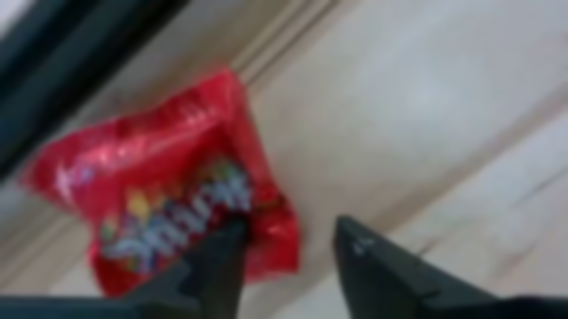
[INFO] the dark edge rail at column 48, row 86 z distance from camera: 9.7 cm
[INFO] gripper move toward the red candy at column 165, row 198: left by 3.9 cm, up by 1.6 cm, back by 0.8 cm
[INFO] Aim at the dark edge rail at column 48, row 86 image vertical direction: up
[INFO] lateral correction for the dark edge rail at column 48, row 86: left by 7.4 cm
